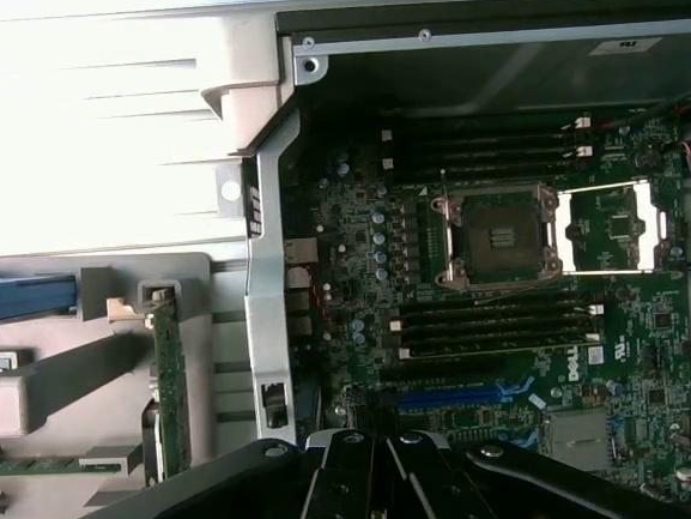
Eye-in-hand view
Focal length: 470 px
Q1. Next, the distance between the gpu at pixel 169,394 and the motherboard at pixel 503,308.
A) 38.5 cm B) 61.0 cm C) 24.3 cm
A1. C

Q2. Does the motherboard at pixel 503,308 appear closer to the camera than the gpu at pixel 169,394 in this picture?
A) Yes B) No
A2. B

Q3. From this vantage point, how far off is the point at 212,330?
A) 58.1 cm B) 91.1 cm C) 142.9 cm D) 37.0 cm
A3. D

Q4. Verify: the point at 351,478 has smaller depth from the camera than the point at 149,337.
A) No B) Yes
A4. B

